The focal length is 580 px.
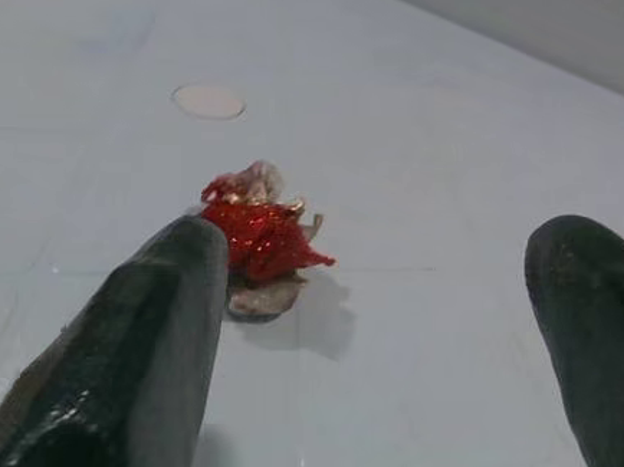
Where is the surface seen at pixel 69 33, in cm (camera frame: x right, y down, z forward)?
(-18.2, -15.0, 44.0)

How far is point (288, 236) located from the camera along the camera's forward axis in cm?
25.4

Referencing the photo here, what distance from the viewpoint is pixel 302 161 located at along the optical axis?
36.6cm

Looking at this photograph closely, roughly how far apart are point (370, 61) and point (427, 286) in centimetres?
29.0

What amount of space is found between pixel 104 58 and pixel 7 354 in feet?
0.860

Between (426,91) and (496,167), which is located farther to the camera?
(426,91)

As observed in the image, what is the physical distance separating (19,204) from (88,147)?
6.0 cm

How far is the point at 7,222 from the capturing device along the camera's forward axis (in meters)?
0.276

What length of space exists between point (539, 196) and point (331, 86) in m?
0.181

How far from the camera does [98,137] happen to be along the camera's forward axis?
34.2 centimetres

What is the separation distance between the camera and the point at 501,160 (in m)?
0.424

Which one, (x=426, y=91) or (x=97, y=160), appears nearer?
(x=97, y=160)

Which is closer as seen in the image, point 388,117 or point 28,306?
point 28,306

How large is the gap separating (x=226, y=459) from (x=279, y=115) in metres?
0.254

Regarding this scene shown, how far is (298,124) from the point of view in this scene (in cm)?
40.2

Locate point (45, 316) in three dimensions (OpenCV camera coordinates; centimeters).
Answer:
(-10.7, 3.3, 24.1)

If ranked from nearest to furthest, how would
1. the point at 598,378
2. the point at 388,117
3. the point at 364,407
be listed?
the point at 598,378
the point at 364,407
the point at 388,117

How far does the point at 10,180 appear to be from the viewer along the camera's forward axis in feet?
0.977

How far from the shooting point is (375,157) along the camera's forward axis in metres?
0.390

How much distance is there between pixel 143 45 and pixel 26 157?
0.170 metres

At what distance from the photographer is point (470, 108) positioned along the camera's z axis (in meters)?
0.487

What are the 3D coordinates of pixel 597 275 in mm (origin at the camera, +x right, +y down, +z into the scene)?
(39, 6, 78)

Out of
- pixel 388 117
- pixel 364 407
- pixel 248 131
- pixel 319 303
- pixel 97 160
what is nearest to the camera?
pixel 364 407
